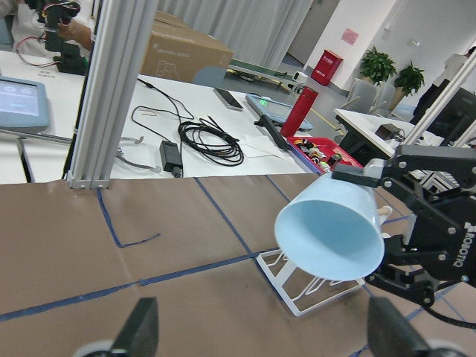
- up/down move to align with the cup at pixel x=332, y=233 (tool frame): 24mm down
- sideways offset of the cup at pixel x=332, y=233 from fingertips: 84mm right
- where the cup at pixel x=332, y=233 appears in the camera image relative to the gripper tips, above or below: above
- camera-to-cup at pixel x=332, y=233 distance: 369mm
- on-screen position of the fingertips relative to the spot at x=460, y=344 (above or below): above
